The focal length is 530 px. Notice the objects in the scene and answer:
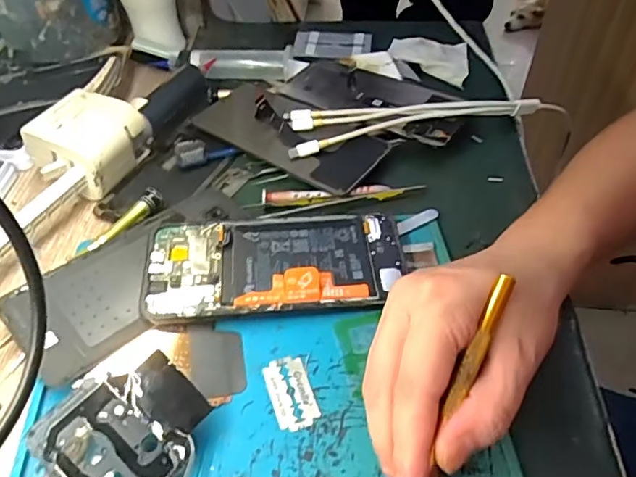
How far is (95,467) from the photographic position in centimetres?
24.8

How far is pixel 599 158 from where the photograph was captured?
315 mm

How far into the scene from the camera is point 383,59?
50.1cm

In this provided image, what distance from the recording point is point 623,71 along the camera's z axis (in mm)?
816

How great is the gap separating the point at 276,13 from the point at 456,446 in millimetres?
488

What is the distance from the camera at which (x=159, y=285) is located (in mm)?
321

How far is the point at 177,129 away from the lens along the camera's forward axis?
0.459 m

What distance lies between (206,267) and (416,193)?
159mm

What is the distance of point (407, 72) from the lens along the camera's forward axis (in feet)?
1.604

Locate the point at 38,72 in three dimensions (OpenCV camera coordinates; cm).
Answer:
(-27.0, -16.0, 51.1)

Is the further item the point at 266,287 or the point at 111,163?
the point at 111,163

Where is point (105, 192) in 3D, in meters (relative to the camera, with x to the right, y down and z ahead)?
(-0.157, -0.034, 0.393)

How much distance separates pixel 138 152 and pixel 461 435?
32.5 cm

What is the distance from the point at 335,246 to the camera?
1.123 ft

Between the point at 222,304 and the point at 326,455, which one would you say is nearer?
the point at 326,455

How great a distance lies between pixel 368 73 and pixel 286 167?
145 millimetres

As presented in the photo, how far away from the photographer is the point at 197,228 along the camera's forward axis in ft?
1.159

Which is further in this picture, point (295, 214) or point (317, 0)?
point (317, 0)

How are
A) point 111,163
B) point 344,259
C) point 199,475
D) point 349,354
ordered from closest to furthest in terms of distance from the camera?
point 199,475 < point 349,354 < point 344,259 < point 111,163

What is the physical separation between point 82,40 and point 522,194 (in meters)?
0.415

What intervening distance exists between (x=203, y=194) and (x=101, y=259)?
8.5 cm

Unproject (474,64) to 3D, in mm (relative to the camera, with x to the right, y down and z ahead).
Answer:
(137, -152, 463)

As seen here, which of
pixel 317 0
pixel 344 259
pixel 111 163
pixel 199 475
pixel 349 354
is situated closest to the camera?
pixel 199 475
